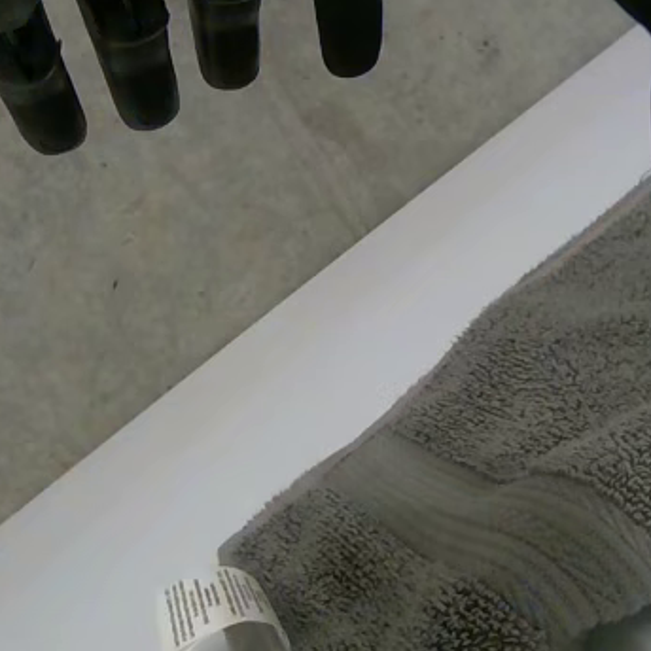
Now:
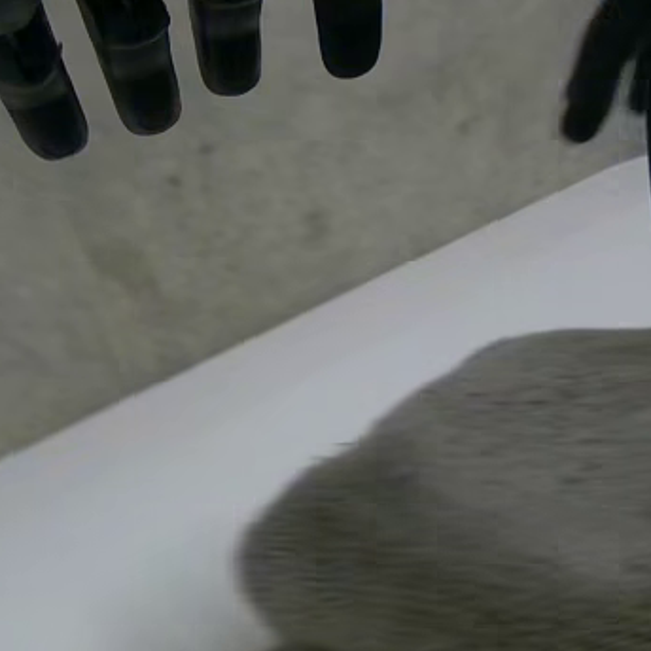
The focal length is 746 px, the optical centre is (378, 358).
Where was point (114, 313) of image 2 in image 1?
[332, 167]
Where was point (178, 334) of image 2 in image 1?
[388, 176]
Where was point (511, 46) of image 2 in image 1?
out of view
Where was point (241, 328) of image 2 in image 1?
[439, 162]
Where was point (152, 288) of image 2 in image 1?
[358, 139]
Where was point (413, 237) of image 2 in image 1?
[578, 44]
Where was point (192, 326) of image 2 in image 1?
[398, 168]
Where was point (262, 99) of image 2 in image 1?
out of view
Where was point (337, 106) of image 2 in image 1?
out of view
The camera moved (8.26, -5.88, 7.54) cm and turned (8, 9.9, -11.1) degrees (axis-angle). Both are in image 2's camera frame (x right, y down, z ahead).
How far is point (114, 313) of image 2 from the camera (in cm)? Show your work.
Match in image 1: (332, 167)
Lens distortion: small
With the camera's turn undone = (332, 167) rotated by (-8, -9.9, 11.1) degrees = (231, 254)
Parallax in x = 231 − 114 = 117 px
Pixels from centre = 231 − 378 = -147 px
Depth = (focal length × move right − pixels from centre × move ahead) / parallax = (746 × 8.26 − (-147) × 7.54) / 117 = (6161.96 − (-1108.38)) / 117 = 7270.34 / 117 = 62.1 cm
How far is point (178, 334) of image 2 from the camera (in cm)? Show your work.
Match in image 1: (388, 176)
Lens distortion: small
With the camera's turn undone = (388, 176) rotated by (-8, -9.9, 11.1) degrees = (285, 275)
Parallax in x = 285 − 178 = 107 px
Pixels from centre = 285 − 378 = -93 px
Depth = (focal length × move right − pixels from centre × move ahead) / parallax = (746 × 8.26 − (-93) × 7.54) / 107 = (6161.96 − (-701.22)) / 107 = 6863.18 / 107 = 64.1 cm
